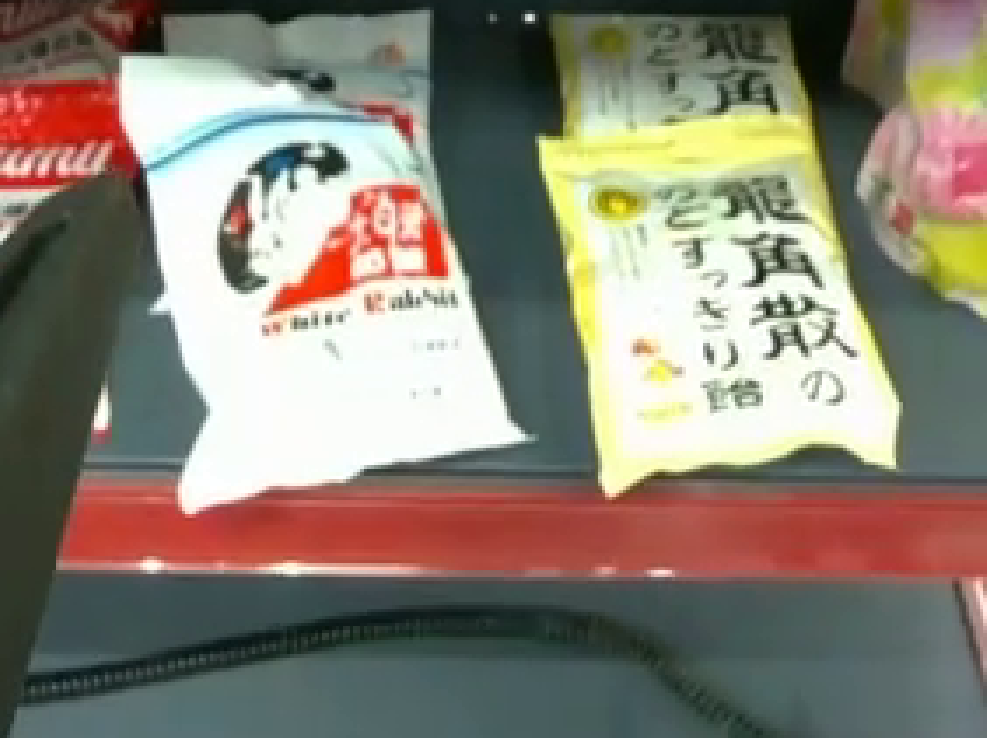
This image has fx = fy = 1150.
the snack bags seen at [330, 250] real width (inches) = 4.5
